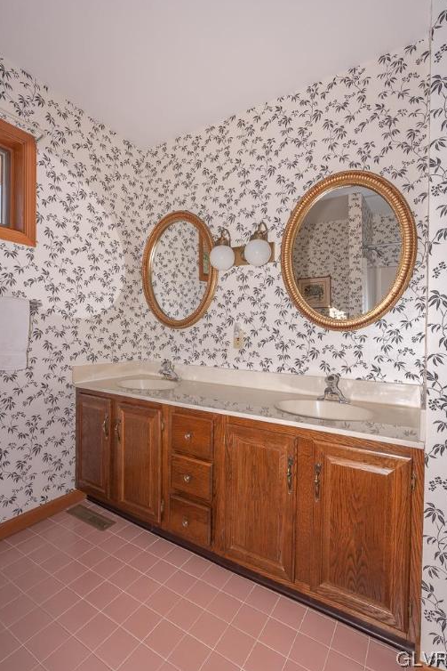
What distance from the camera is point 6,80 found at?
1875mm

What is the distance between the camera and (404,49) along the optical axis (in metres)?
1.69

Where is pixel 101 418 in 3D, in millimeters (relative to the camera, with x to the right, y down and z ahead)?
(-770, 526, 2123)

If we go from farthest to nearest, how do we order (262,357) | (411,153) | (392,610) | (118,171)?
1. (118,171)
2. (262,357)
3. (411,153)
4. (392,610)

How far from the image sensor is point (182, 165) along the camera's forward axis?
250 centimetres

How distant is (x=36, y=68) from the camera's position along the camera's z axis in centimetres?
193

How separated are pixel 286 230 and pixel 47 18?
1.54 meters

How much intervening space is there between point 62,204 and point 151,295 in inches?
33.2

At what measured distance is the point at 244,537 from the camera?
1.57 m

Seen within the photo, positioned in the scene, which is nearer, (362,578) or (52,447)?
(362,578)

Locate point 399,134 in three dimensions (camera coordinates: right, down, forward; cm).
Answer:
(88, -101, 169)

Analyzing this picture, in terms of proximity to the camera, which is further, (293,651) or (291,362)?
(291,362)

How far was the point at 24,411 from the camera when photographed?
6.56 feet

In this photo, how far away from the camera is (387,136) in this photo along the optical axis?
1719 millimetres

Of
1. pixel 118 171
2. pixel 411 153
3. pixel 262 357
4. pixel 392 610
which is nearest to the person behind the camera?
pixel 392 610

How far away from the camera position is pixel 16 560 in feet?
5.70

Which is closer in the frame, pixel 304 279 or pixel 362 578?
pixel 362 578

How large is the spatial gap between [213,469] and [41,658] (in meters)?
0.91

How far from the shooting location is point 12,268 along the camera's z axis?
1.91m

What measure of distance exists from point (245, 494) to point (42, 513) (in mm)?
1383

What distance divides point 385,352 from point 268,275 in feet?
2.64

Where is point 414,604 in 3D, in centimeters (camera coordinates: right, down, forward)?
(68, 95, 118)

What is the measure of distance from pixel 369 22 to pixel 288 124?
57 centimetres
